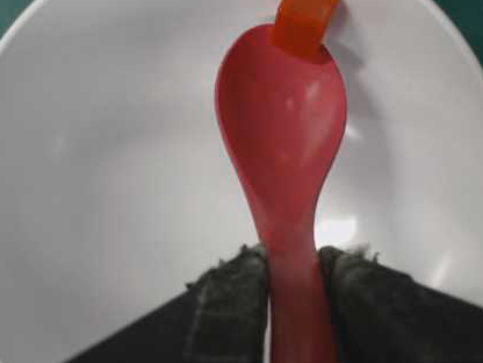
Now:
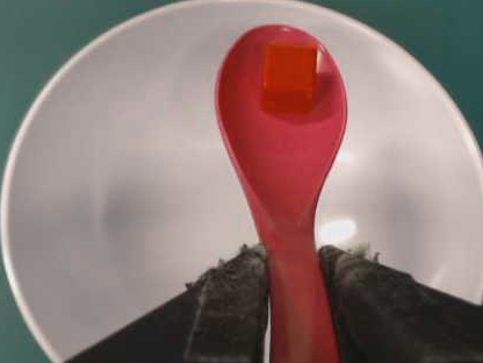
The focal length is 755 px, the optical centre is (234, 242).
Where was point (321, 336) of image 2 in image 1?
moved
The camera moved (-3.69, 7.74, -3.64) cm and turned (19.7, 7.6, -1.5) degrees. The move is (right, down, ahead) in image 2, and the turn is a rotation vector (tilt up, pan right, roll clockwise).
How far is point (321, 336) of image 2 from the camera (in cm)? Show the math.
In image 1: it moved, so can't triangulate
Depth by eye ≈ 14.0 cm
